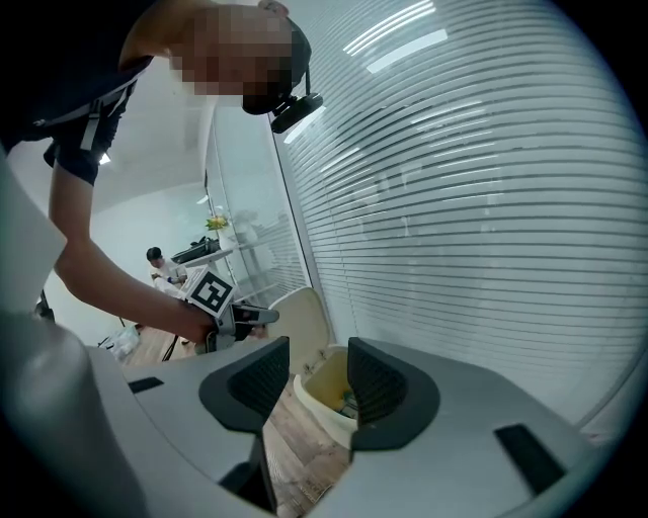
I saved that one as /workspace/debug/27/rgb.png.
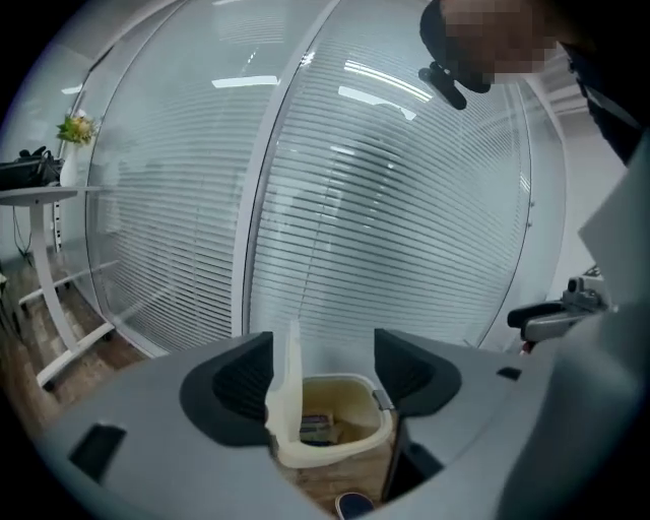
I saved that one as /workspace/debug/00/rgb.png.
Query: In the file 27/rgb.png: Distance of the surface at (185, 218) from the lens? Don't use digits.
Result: One hundred ninety-four centimetres.
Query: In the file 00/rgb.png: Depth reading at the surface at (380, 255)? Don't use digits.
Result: Thirty-eight centimetres.
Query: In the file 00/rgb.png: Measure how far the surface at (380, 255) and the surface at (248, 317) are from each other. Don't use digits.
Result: Forty centimetres.
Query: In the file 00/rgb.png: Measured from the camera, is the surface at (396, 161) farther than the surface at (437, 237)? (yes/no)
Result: No.
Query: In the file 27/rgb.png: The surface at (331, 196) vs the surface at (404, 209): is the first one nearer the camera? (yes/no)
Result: No.
